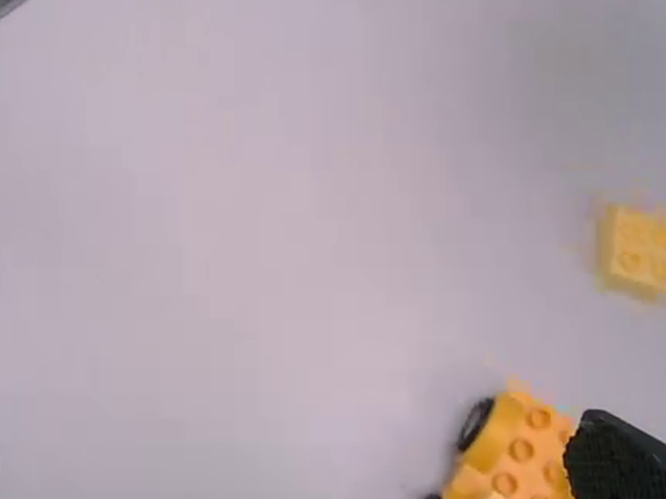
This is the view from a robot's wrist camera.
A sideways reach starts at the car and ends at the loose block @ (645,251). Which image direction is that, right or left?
right

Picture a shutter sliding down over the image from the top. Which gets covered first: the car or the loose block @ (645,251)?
the loose block

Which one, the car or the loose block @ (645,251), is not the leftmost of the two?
the loose block

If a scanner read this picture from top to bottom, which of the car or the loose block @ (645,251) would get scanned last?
the car

